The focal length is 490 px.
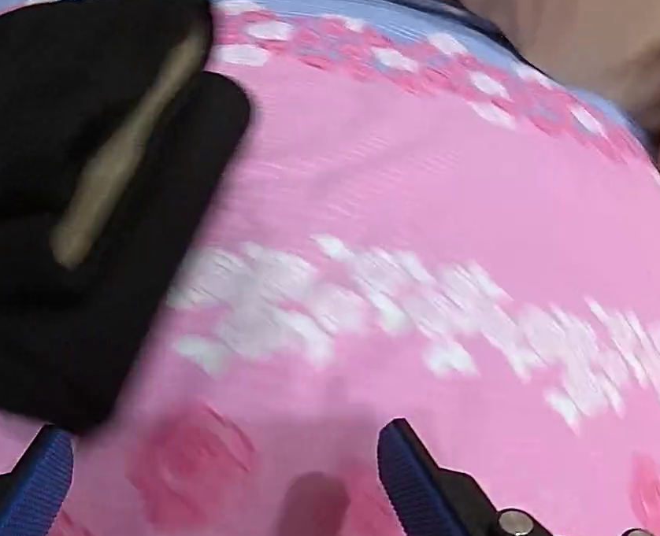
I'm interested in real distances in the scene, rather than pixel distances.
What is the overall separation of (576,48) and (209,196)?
0.424 m

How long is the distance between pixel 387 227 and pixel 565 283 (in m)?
0.102

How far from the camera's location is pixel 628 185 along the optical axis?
13.67 inches

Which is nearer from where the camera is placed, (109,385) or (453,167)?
(109,385)

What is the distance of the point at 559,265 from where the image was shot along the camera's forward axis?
24.2 cm

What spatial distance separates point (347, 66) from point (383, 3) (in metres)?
0.163

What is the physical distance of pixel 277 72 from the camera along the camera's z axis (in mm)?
308

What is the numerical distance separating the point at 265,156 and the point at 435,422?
15.0cm

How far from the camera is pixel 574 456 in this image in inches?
6.52

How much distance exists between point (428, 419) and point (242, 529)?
72 millimetres

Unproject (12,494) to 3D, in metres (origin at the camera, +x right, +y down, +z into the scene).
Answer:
(-0.057, 0.043, 0.068)

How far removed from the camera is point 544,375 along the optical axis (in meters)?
0.188

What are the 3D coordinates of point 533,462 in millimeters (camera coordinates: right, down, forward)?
(79, 69, 158)

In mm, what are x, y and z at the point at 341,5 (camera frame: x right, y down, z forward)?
(23, -254, 423)

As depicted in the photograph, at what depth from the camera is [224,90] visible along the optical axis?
0.216 m

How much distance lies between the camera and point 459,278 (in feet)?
0.690

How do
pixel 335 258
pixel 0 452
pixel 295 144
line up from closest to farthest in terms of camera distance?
pixel 0 452 < pixel 335 258 < pixel 295 144

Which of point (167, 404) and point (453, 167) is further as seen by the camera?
point (453, 167)

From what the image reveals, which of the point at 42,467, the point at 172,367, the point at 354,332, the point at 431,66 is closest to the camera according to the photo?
the point at 42,467

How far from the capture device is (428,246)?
219 millimetres

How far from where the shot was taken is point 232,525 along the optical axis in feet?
0.386

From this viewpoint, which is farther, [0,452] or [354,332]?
[354,332]

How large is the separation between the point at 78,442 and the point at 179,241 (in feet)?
0.263
